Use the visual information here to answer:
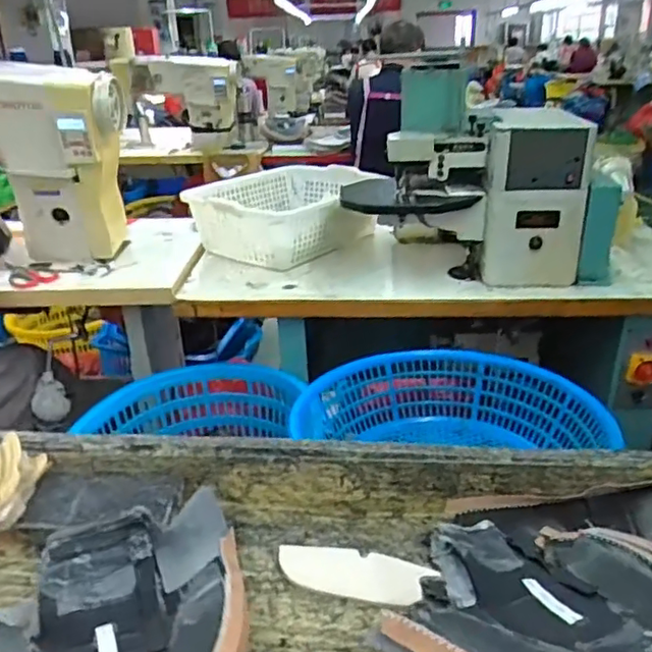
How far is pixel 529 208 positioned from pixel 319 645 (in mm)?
961

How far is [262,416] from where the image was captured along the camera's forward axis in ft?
4.646

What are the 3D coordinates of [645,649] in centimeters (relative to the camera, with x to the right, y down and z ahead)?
(21.1, 21.4, 41.2)

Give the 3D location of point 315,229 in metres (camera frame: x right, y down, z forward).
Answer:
(-0.025, -0.223, 1.445)

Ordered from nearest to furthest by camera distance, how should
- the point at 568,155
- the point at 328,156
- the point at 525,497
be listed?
the point at 525,497 < the point at 568,155 < the point at 328,156

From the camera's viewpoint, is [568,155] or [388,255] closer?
[568,155]

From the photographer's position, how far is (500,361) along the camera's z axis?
122.2cm

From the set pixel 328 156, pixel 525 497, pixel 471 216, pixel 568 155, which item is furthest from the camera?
pixel 328 156

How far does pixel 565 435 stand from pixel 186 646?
792mm

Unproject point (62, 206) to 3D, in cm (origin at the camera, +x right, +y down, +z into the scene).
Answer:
(-58.1, -26.4, 137.7)

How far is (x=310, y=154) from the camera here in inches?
109.44

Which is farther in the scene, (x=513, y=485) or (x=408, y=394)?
(x=408, y=394)

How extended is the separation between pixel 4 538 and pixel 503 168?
1.041m

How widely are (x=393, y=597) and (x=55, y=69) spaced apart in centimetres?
118.7

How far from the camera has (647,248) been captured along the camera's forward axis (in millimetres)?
1632

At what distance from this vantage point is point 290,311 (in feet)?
4.373

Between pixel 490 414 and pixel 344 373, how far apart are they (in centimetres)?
29.6

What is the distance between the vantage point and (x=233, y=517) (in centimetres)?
69.2

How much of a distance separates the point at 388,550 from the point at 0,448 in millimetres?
428

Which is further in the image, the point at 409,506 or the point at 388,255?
the point at 388,255

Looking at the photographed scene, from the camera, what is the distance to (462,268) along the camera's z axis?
139.0 cm

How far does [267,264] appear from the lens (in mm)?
1431

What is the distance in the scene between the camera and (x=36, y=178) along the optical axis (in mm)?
1340
